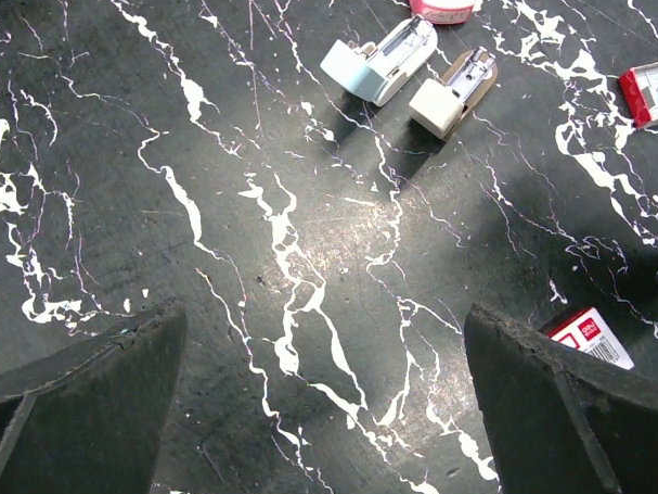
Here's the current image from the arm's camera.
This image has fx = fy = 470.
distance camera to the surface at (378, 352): 26.0 cm
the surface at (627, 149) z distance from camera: 29.3 cm
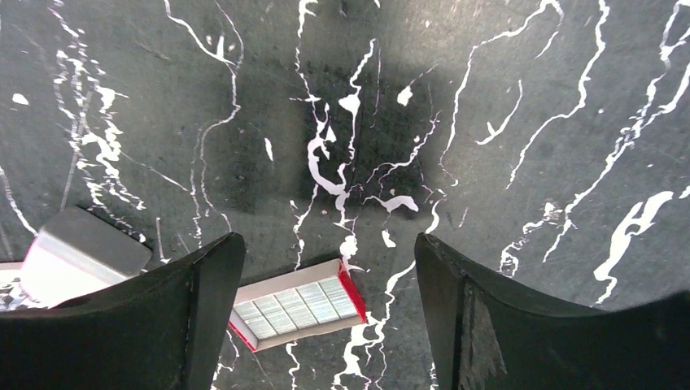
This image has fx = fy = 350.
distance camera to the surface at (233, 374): 23.0 cm
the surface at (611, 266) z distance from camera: 17.2 cm
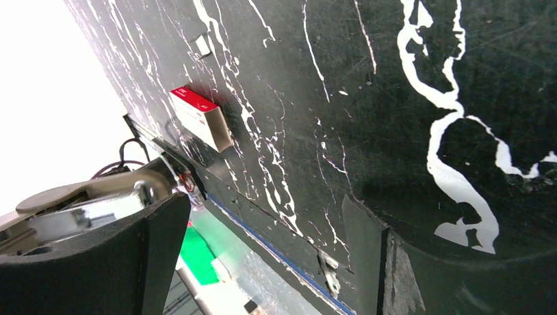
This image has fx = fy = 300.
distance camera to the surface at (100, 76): 67.4 cm
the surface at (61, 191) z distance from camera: 14.8 cm
